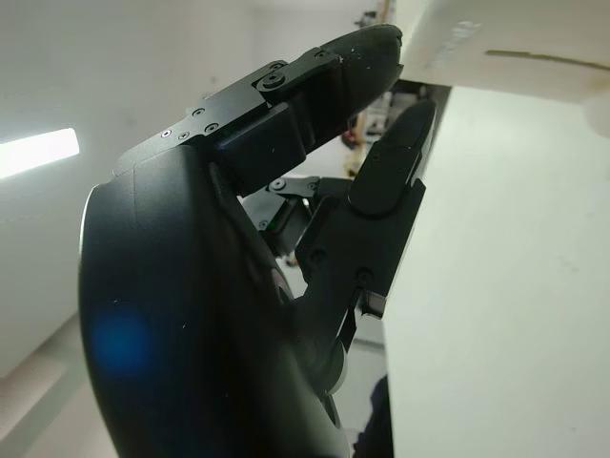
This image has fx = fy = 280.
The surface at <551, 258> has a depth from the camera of 0.244 m.
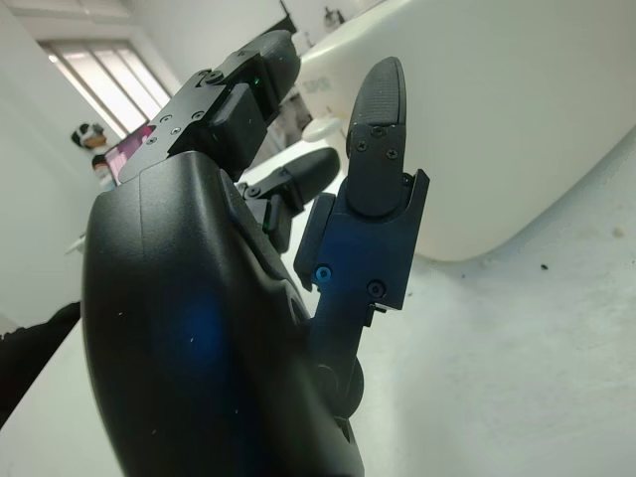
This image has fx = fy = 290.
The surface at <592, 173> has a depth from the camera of 0.195 m.
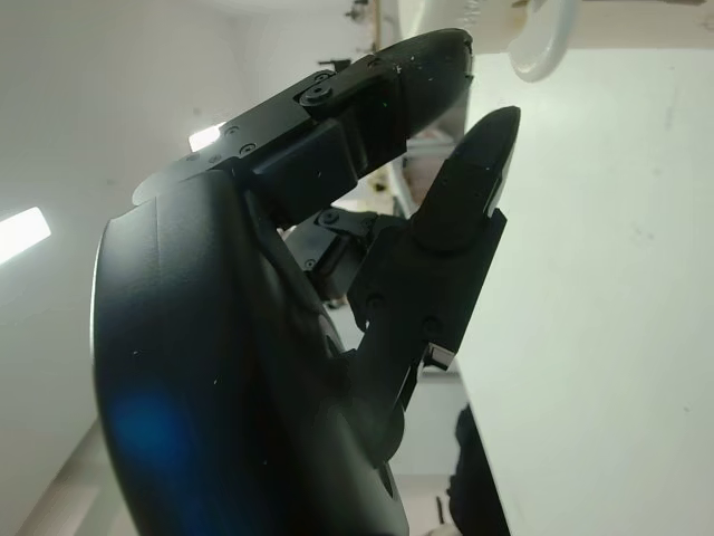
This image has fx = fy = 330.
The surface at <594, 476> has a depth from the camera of 0.313 m.
